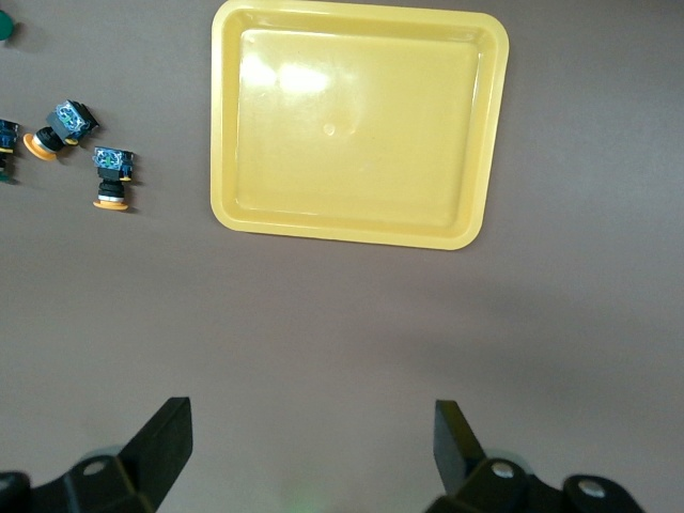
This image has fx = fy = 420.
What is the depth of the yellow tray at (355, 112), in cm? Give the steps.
Physical size ~ 33.5 cm
Opposite edges: (211, 112), (495, 133)
Size in the image = sqrt((495 - 211)**2 + (133 - 112)**2) = 285 px
Distance = focal length * physical size / size in the image = 420 * 33.5 / 285 = 49.4 cm
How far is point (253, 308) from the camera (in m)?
0.571
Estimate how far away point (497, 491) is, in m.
0.097
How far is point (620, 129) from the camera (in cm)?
48.9
